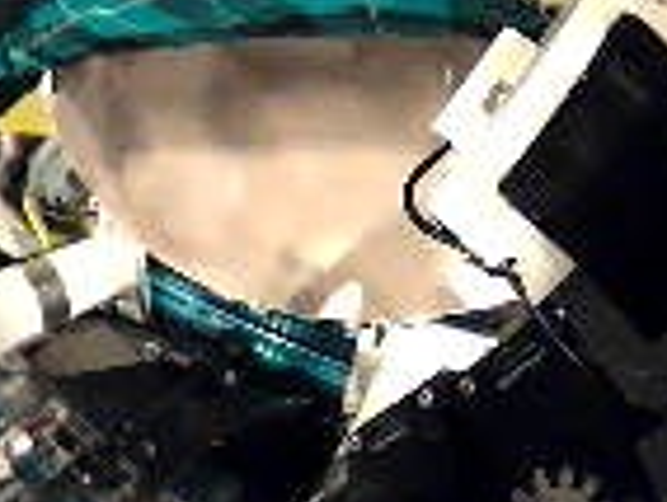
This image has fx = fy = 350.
the spot at (396, 199) distance to camera (millimeters): 245
the spot at (321, 49) distance to camera (millimeters): 224
the spot at (86, 119) distance to camera (millimeters): 359
the spot at (190, 255) distance to camera (millimeters): 353
the spot at (415, 251) distance to camera (millimeters): 253
the spot at (321, 251) distance to camera (millimeters): 285
